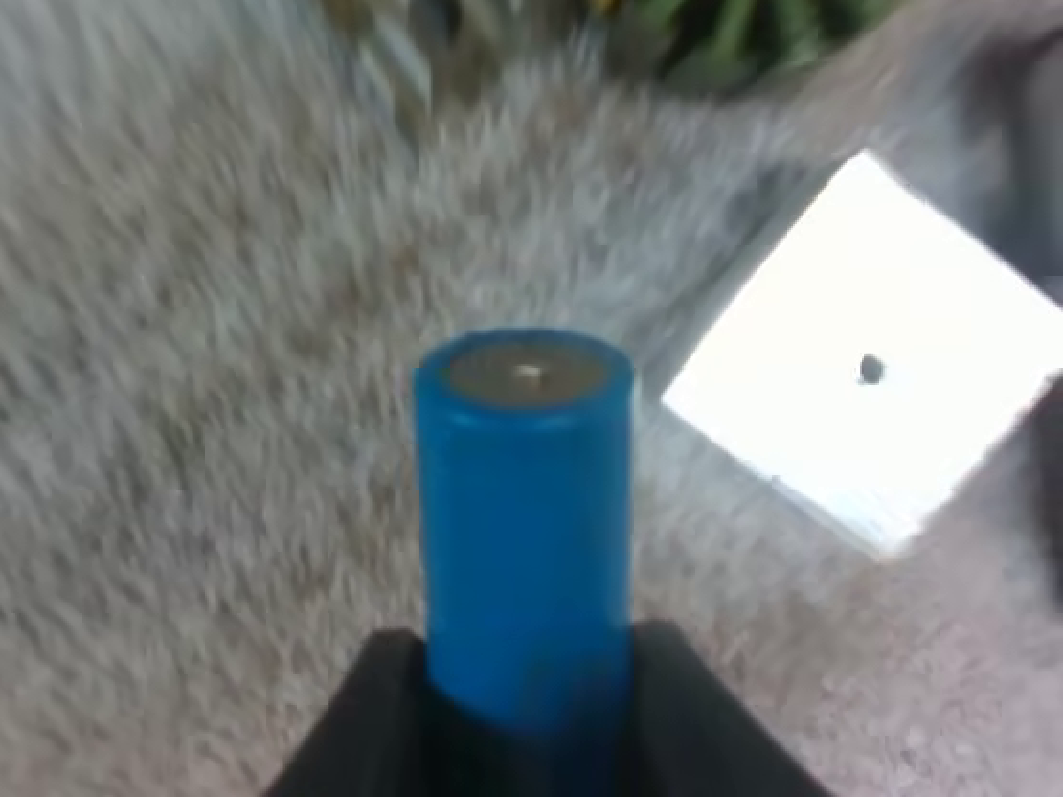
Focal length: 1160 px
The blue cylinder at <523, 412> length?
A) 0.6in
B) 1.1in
B)
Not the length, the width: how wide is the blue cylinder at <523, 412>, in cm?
1.4cm
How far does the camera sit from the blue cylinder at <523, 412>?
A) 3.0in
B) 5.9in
A)
